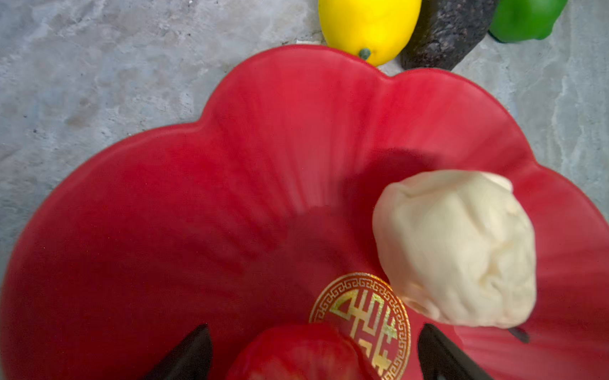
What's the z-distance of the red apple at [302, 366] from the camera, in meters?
0.069 m
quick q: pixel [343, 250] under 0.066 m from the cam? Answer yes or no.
No
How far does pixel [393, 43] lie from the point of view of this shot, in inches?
5.6 in
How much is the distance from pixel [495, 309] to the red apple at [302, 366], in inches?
2.9 in
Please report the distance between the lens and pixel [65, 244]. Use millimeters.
75 mm
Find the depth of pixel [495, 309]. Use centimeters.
8.5 cm
